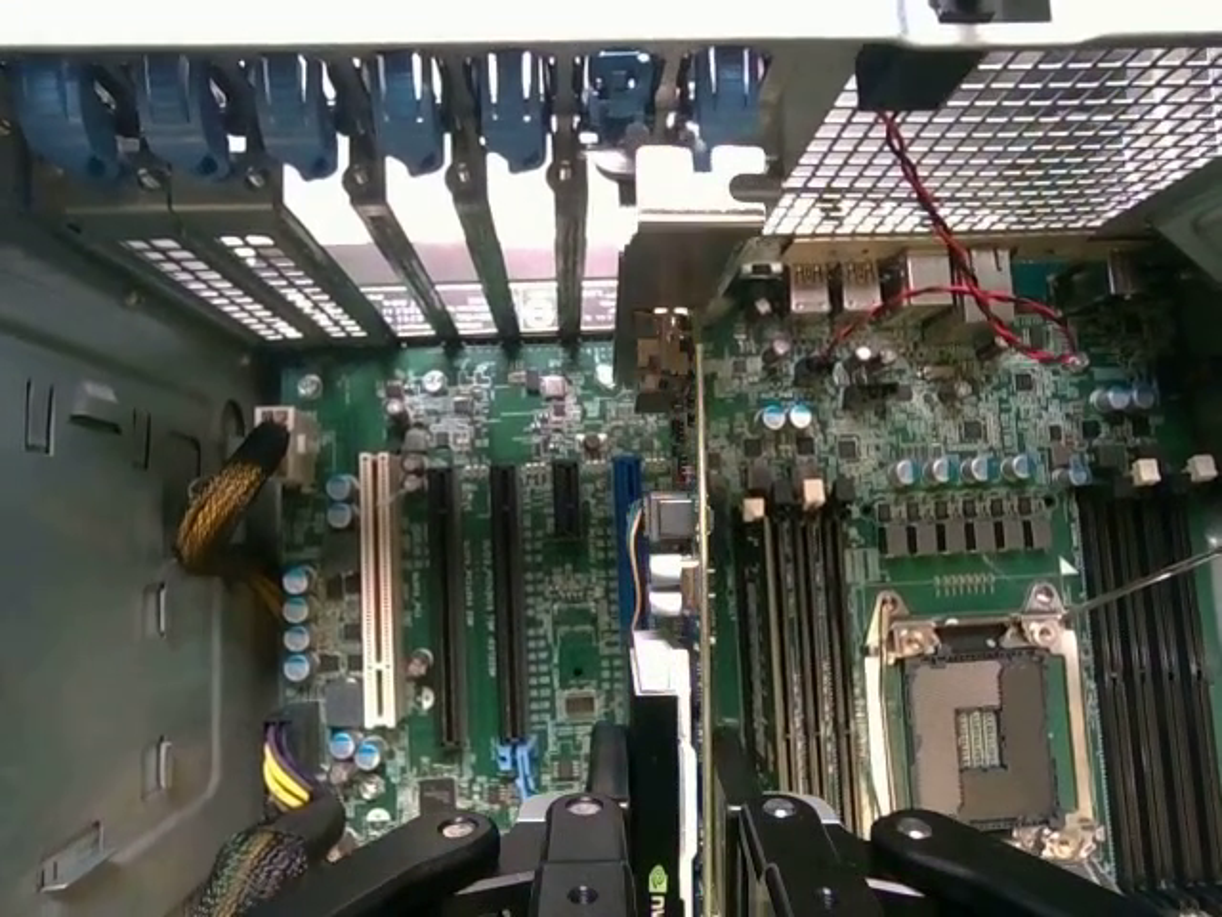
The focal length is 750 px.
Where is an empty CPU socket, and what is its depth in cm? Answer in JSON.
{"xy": [976, 717], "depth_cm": 25.4}
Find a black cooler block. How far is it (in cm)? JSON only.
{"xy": [655, 734], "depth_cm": 12.0}
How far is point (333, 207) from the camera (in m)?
0.15
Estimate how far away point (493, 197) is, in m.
0.16
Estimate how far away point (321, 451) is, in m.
0.25
